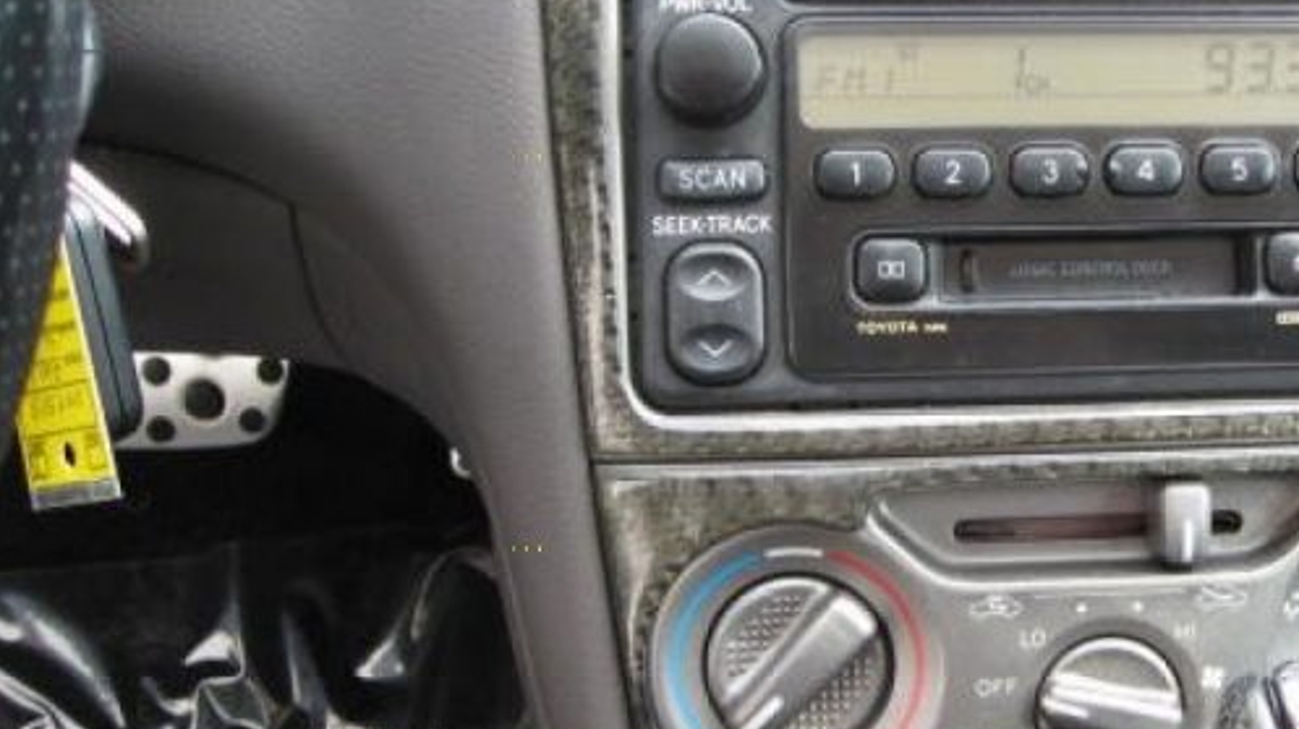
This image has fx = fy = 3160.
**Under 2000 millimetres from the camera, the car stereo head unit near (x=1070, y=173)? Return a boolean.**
true

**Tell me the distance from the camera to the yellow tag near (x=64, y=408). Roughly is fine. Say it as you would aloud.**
six hundred seventy-seven millimetres

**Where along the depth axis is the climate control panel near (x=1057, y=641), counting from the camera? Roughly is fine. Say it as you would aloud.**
seven hundred twenty-six millimetres

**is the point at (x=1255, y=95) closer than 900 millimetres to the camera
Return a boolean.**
true

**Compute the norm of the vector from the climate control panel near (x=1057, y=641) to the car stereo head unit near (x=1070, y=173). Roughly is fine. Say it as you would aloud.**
one hundred eight millimetres

